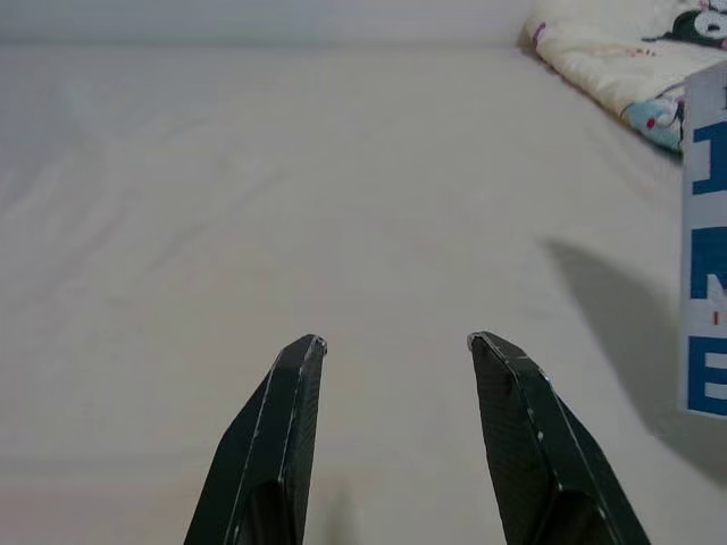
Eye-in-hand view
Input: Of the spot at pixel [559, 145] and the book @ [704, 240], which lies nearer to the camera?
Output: book @ [704, 240]
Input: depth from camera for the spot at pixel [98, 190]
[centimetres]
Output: 41.7
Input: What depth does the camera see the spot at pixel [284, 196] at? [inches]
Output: 16.6
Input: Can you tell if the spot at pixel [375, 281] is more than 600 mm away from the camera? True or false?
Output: false
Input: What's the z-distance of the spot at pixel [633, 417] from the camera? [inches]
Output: 10.2
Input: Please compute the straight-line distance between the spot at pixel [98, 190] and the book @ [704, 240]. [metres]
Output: 0.460
